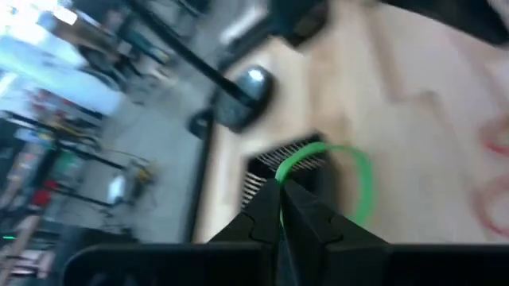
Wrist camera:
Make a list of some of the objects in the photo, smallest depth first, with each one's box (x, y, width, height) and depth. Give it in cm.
red cable: [472, 175, 37, 63], 18.5 cm
black mesh container: [242, 133, 98, 78], 28.9 cm

